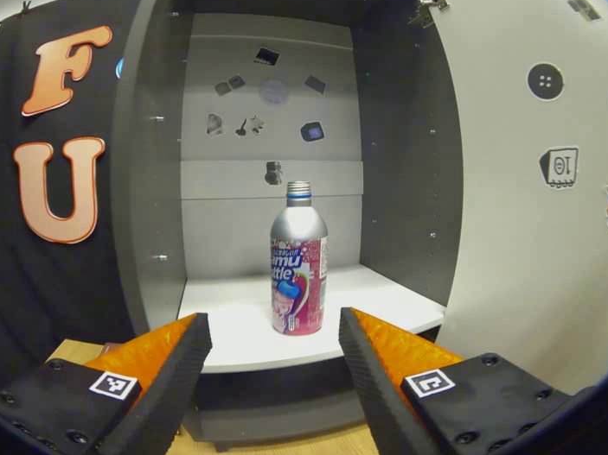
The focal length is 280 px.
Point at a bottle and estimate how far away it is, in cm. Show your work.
Location: (298, 229)
Edge pixels: (271, 258), (326, 258)
Size in pixels = 326 - 271 = 55 px
True size: about 5.9 cm
Depth = focal length * true size / size in pixels = 280 * 5.9 / 55 = 30.0 cm
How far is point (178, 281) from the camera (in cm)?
37.5
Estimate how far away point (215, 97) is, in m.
0.49
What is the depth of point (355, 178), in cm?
54.2
